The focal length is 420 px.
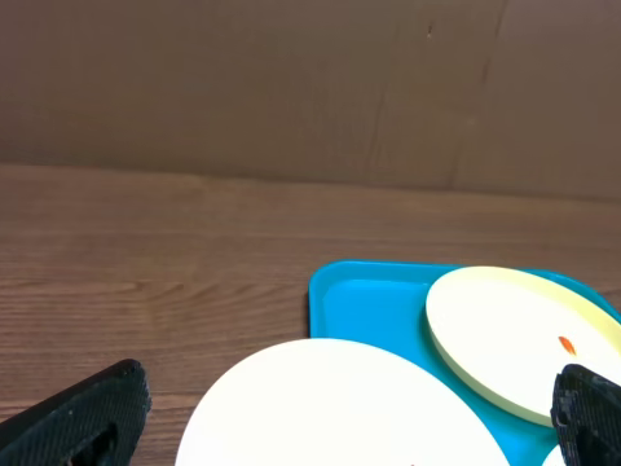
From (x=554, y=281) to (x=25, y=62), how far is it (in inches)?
25.80

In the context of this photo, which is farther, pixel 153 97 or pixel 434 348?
pixel 153 97

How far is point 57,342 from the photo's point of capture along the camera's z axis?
0.319 metres

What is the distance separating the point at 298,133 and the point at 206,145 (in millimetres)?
126

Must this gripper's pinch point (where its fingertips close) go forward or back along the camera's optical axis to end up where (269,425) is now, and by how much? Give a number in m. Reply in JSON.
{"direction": "forward", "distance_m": 0.157}

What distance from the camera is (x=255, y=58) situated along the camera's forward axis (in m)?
0.535

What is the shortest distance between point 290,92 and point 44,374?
41.3 cm

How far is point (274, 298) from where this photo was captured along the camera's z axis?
0.385 meters

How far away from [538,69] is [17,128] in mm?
701

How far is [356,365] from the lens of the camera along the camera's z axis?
0.290 metres

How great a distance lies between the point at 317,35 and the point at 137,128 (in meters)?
0.263

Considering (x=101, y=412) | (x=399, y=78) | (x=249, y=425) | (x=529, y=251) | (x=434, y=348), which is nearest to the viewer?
(x=101, y=412)

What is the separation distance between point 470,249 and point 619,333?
0.184 metres

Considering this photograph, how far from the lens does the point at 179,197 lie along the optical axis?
0.538 meters

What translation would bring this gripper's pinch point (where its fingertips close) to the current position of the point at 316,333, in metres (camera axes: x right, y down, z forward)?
(-0.003, 0.045, 0.238)

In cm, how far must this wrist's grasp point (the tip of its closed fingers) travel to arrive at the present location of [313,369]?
19.7

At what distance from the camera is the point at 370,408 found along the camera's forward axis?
273mm

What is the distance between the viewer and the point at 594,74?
57.7 cm

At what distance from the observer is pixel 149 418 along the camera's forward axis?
271 mm

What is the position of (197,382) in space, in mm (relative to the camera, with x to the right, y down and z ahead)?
(-77, 103, 298)

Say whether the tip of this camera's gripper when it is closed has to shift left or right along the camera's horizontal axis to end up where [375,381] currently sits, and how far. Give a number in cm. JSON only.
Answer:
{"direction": "right", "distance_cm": 3.7}

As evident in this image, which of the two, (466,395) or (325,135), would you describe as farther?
(325,135)

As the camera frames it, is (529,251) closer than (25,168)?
Yes

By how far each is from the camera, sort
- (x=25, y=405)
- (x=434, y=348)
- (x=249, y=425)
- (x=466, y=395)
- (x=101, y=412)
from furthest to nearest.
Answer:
(x=434, y=348) → (x=466, y=395) → (x=25, y=405) → (x=249, y=425) → (x=101, y=412)

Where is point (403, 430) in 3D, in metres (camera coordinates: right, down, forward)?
(0.059, 0.126, 0.263)

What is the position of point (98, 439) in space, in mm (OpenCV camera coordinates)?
(-40, 39, 84)

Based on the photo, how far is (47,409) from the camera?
0.073m
